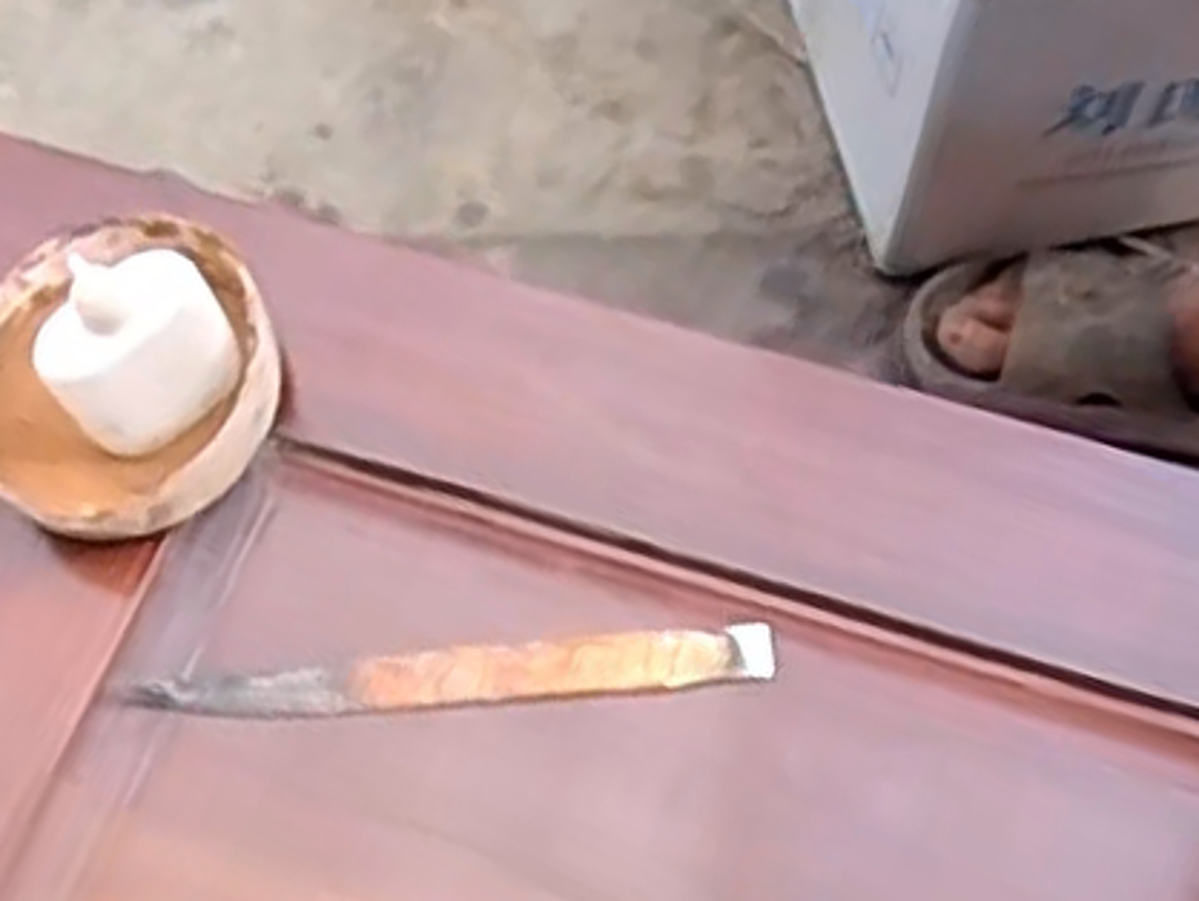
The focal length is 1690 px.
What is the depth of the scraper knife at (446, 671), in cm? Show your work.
Opposite edges: (123, 699), (776, 654)
Actual size across the line of sight ≈ 19.8 cm
Size in pixels = √((776 - 123)² + (699 - 654)²) = 655 px
Distance = focal length · actual size / size in pixels = 1690 · 19.8 / 655 = 51.1 cm
